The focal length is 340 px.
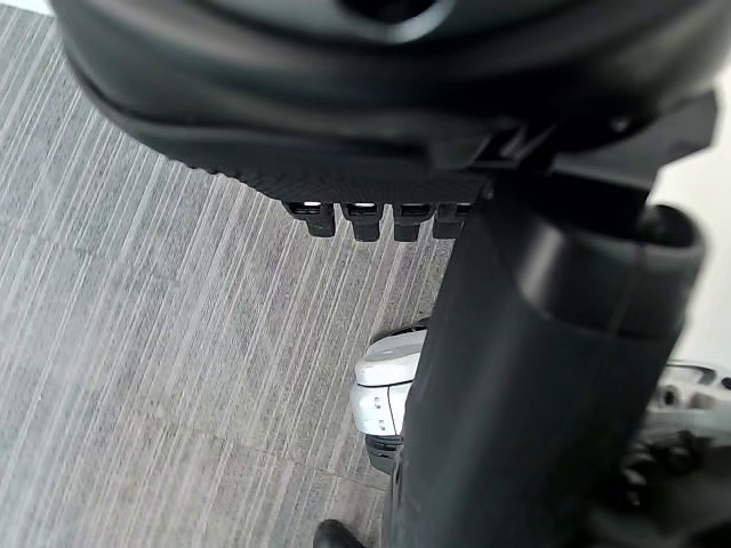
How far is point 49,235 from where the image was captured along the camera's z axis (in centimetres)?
60.8

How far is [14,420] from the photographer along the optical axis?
1.915ft

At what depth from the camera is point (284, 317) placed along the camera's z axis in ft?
2.032

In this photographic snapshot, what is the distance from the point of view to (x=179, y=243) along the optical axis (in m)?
0.622

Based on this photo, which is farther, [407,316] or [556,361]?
[407,316]

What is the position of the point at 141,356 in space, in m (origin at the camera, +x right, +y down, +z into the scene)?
(-0.427, 0.114, 0.602)

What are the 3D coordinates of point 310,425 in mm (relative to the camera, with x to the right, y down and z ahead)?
(-128, 235, 602)

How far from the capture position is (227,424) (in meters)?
0.599

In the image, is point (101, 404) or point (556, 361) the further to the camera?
point (101, 404)

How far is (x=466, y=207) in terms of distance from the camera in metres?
0.089

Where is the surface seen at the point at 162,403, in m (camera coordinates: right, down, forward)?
(-0.385, 0.195, 0.597)

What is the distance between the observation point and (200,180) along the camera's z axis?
2.080 ft

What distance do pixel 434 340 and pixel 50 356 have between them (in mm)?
799

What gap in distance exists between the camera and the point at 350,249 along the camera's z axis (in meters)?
0.634

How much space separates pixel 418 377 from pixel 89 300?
746mm

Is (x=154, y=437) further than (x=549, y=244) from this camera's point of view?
Yes

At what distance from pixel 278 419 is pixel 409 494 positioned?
58.8 centimetres

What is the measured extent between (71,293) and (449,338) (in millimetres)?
783

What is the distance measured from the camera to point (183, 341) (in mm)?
608

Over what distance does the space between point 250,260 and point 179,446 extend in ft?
1.136

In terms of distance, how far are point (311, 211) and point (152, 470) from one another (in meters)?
0.684
